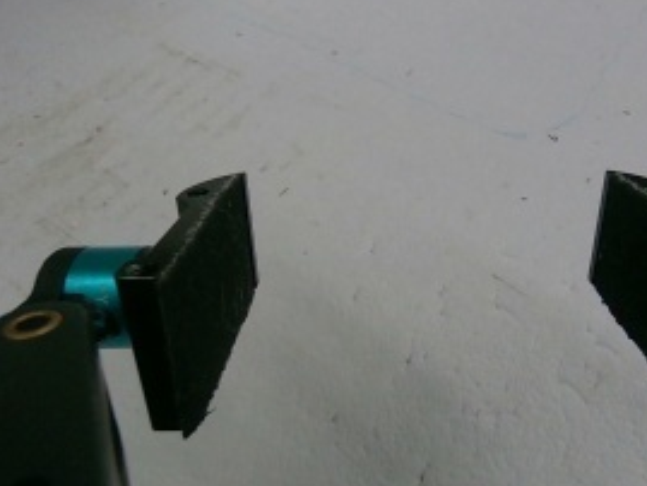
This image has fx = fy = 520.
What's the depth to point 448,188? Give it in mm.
Its depth is about 196 millimetres.
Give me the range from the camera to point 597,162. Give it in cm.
Point 597,162 sits about 20 centimetres away.
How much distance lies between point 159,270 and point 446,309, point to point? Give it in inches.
Straight line: 4 inches.
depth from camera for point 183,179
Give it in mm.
Depth: 207 millimetres.
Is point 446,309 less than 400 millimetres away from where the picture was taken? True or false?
True.
